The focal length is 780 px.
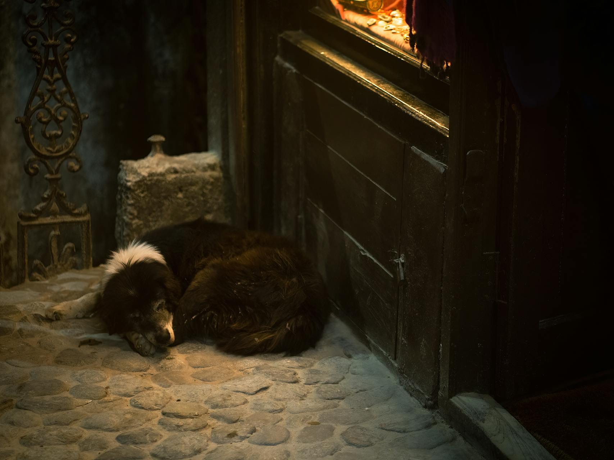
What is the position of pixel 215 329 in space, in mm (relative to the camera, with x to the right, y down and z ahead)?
(-546, 589, 4604)

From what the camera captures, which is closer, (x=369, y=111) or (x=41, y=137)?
(x=369, y=111)

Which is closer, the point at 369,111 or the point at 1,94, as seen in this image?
the point at 369,111

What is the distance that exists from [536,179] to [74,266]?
11.7 ft

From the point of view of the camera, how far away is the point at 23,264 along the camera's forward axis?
5543 millimetres

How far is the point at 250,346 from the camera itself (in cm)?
448

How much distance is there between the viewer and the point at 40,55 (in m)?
5.26

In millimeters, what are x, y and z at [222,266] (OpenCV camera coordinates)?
(-517, 223, 4718)

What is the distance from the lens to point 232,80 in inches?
220

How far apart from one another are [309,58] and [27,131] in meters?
2.02

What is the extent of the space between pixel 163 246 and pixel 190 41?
5.65 ft

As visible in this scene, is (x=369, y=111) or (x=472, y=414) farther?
(x=369, y=111)

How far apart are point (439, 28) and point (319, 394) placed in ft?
6.39

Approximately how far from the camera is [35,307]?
507cm

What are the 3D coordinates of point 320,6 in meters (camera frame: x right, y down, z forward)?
(0.09, -1.52, 5.28)

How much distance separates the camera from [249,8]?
5.44 metres

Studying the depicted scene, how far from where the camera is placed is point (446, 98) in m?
3.83

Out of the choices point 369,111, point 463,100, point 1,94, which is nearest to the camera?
point 463,100

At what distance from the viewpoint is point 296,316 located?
4.52m

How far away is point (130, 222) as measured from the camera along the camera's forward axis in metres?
5.60

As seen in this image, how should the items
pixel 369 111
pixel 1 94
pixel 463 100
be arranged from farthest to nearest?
pixel 1 94
pixel 369 111
pixel 463 100

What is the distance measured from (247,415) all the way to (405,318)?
972mm

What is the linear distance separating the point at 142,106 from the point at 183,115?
32 centimetres
